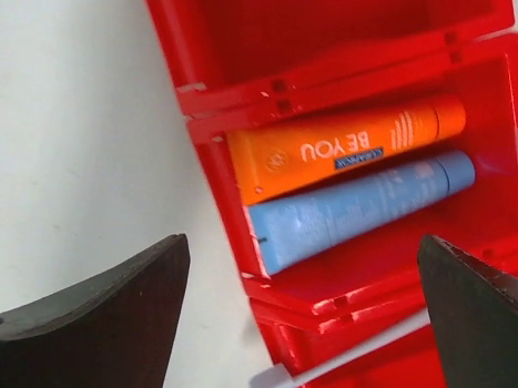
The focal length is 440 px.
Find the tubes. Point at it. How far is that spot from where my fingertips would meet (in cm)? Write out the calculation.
Where the fingertips would meet: pixel (302, 242), depth: about 14.9 cm
Tubes: pixel (301, 248), depth: about 26.5 cm
Forward = object depth - fingertip depth = 26.5 - 14.9 = 11.6 cm
Right of the fingertips: about -0.2 cm
Down from the fingertips: about 1.7 cm
Straight-line distance = sqrt(forward^2 + right^2 + down^2) = sqrt(11.6^2 + (-0.2)^2 + 1.7^2) = 11.7 cm
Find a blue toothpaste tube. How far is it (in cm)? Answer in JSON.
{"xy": [356, 207], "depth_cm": 26.7}
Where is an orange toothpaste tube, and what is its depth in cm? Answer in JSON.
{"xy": [339, 150], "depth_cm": 25.5}
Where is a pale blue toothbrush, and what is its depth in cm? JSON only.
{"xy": [334, 363], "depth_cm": 28.9}
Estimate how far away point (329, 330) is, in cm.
24.2
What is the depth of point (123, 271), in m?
0.107
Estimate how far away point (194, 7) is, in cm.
24.9
